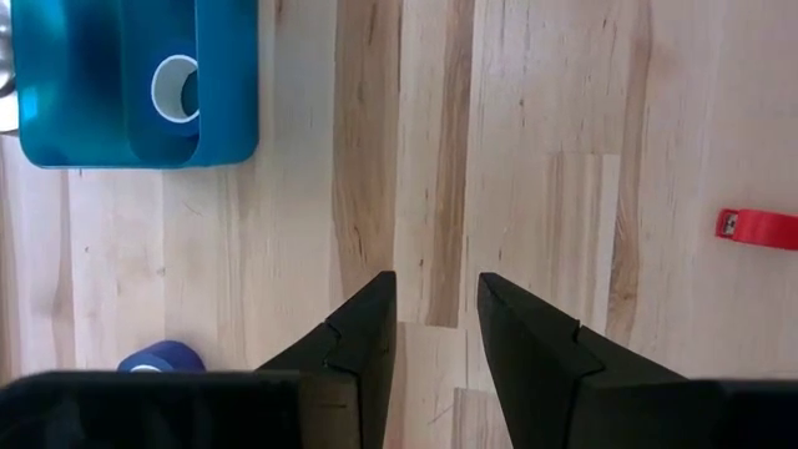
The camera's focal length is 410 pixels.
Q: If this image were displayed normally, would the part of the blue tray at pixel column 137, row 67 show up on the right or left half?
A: left
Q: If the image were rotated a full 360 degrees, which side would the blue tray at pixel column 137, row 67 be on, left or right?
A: left
